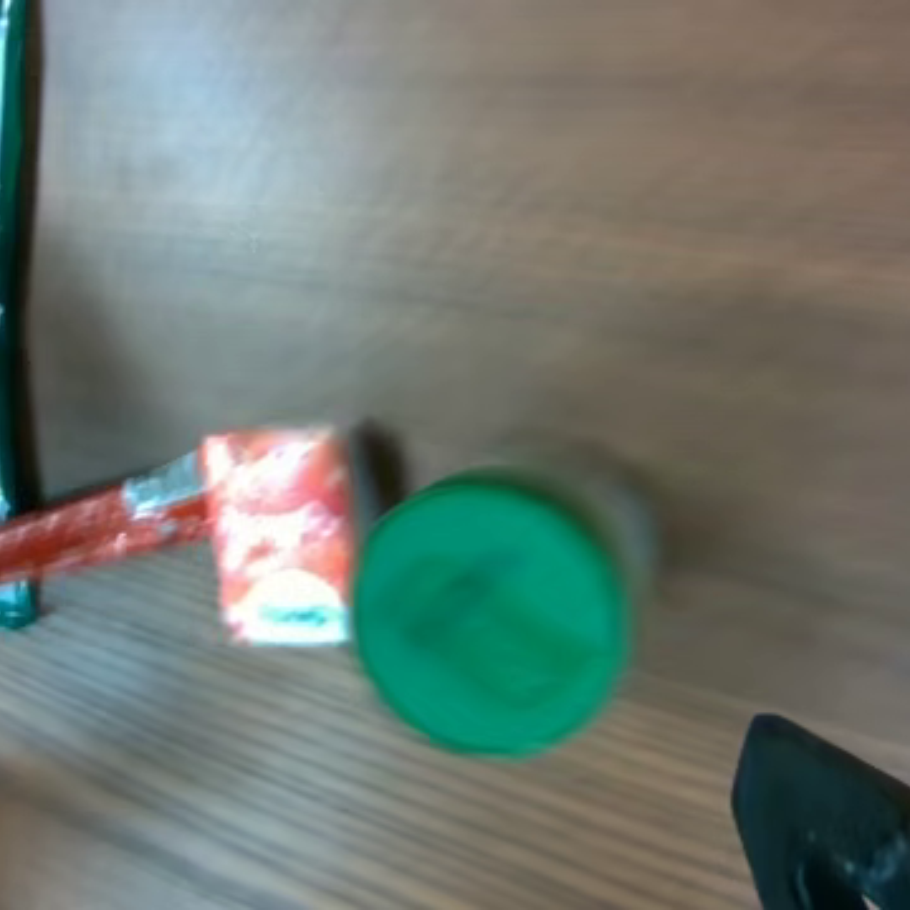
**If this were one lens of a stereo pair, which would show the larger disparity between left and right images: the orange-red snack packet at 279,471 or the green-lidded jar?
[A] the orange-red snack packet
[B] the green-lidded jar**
[B] the green-lidded jar

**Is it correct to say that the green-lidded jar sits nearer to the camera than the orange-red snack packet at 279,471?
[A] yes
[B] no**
[A] yes

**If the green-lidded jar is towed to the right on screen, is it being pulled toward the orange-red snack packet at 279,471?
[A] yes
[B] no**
[B] no

